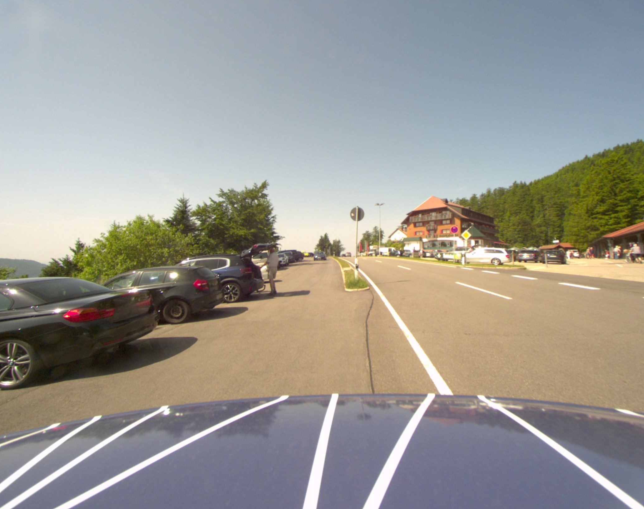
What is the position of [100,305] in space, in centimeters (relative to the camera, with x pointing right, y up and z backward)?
(-352, -81, -473)

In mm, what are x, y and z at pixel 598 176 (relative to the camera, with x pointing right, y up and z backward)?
(57337, 16193, -55992)

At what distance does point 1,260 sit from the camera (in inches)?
1068

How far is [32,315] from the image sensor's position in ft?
12.7

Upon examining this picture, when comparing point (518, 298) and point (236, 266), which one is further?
point (236, 266)

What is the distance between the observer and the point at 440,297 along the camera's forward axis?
356 inches

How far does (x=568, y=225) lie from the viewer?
57960 mm

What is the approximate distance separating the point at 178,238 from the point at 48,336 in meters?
23.6

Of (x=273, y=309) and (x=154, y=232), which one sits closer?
(x=273, y=309)

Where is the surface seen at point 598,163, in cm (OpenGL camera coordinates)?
(5894, 1944, -5758)

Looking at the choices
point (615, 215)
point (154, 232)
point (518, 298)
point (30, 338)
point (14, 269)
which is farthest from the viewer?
point (615, 215)

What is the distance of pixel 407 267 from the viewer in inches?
850

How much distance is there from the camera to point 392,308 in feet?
25.6

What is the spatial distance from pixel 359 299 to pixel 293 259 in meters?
30.7

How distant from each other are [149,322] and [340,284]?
947cm

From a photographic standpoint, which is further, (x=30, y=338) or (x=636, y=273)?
(x=636, y=273)

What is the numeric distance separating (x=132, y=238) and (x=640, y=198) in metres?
84.6

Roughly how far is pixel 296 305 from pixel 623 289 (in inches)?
445

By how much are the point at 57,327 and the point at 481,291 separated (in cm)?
1077

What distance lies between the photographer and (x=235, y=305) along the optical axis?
961 cm

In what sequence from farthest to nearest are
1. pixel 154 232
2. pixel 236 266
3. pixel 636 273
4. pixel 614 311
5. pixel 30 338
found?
pixel 154 232 → pixel 636 273 → pixel 236 266 → pixel 614 311 → pixel 30 338

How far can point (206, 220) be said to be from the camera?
100ft

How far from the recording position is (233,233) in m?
29.2
